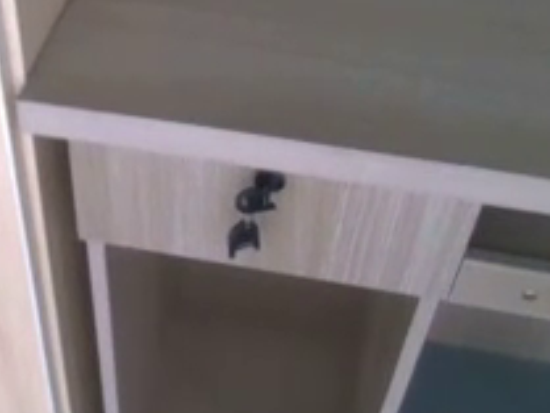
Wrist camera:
est. distance point (248, 3) to point (119, 14) (millimeters): 100
depth order point (193, 27) vs point (151, 332) - farther: point (151, 332)
point (346, 98) observed depth (millimeters): 613
point (119, 14) camera range (millimeters): 659
viewer distance to point (319, 295) (millimeters): 1205
camera-to-point (248, 3) distance (millimeters): 681
point (311, 401) camera range (millimeters): 1103
